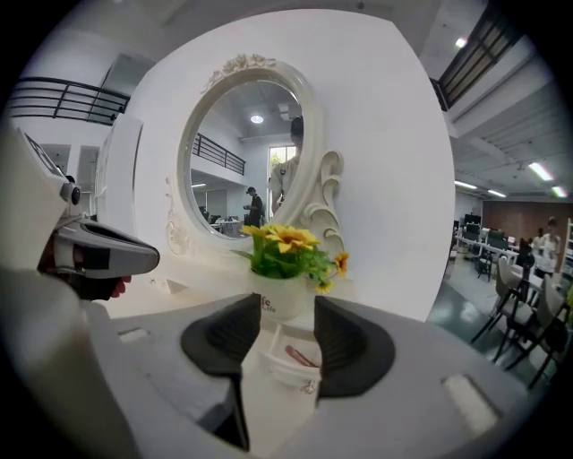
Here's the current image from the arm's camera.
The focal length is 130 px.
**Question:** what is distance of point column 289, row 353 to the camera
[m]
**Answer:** About 0.208 meters

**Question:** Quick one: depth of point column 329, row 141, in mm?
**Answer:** About 271 millimeters

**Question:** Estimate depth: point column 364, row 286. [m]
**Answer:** About 0.310 meters

